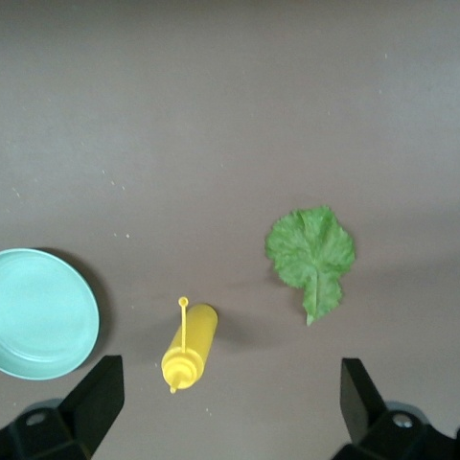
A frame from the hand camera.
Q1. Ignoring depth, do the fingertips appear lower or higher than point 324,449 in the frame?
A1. higher

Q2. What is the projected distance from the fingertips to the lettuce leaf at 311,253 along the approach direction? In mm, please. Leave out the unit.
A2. 352

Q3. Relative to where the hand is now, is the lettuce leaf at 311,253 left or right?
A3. right

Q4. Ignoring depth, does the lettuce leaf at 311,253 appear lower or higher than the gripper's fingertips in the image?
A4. higher

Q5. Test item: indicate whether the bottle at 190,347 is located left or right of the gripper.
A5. left

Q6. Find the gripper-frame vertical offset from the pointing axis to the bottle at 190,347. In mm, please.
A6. down 99

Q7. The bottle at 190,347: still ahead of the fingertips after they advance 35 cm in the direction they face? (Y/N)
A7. N

